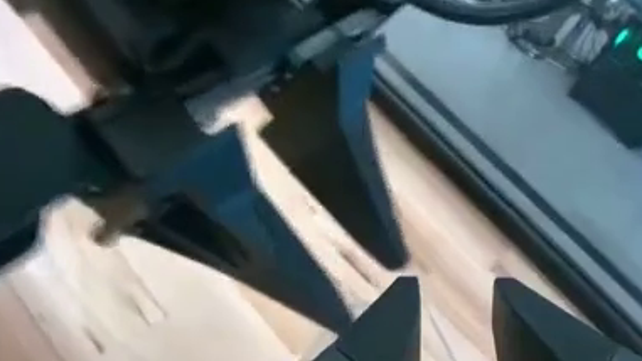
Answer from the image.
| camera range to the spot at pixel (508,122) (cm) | 233.6 |
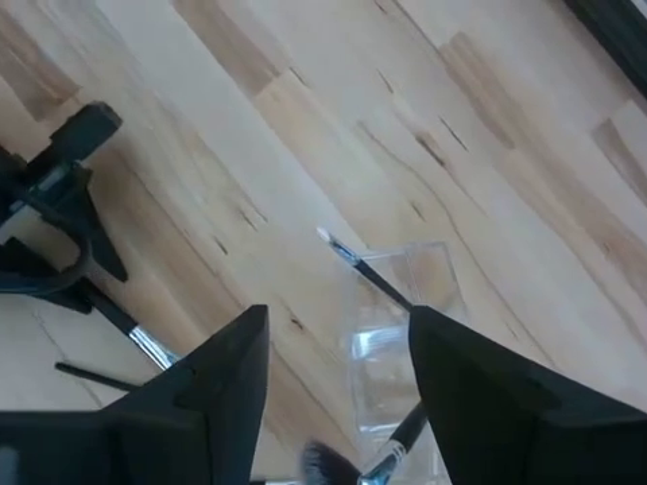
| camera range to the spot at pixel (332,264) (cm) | 31.7 |
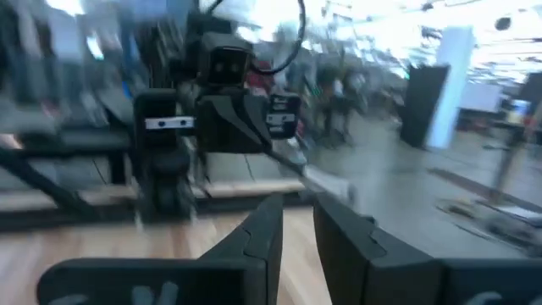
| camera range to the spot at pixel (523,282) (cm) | 3.6 |
